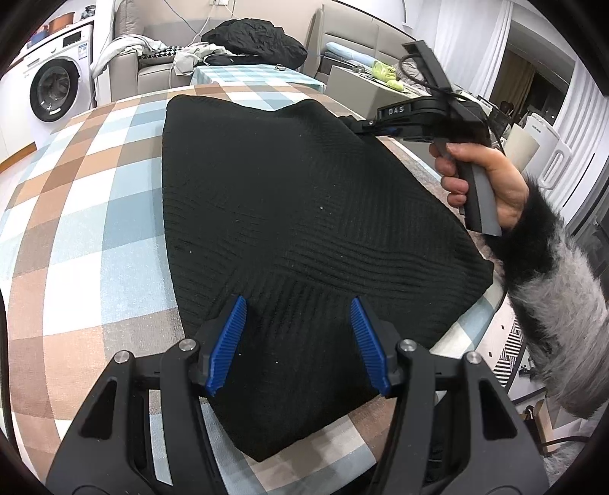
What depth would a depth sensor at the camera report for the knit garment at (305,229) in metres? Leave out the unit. 0.188
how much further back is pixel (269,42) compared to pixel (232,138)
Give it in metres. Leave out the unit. 1.059
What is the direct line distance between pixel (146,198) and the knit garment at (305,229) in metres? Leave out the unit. 0.169
